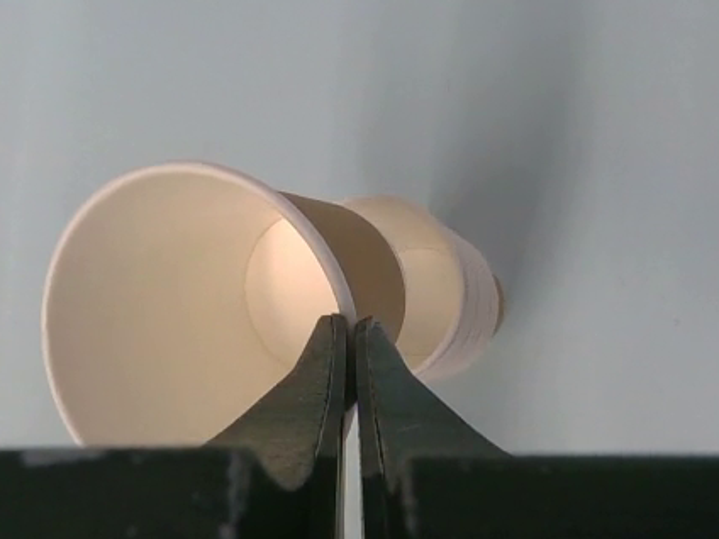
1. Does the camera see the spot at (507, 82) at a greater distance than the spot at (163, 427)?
Yes.
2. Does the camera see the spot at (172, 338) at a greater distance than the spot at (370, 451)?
Yes.
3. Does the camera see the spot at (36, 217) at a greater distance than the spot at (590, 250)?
Yes.
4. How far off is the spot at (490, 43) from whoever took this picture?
From the lens, the spot at (490, 43) is about 472 millimeters away.
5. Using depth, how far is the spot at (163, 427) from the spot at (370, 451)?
The actual distance between the spot at (163, 427) and the spot at (370, 451) is close to 125 millimeters.
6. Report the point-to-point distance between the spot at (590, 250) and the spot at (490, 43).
The straight-line distance between the spot at (590, 250) and the spot at (490, 43) is 165 millimeters.
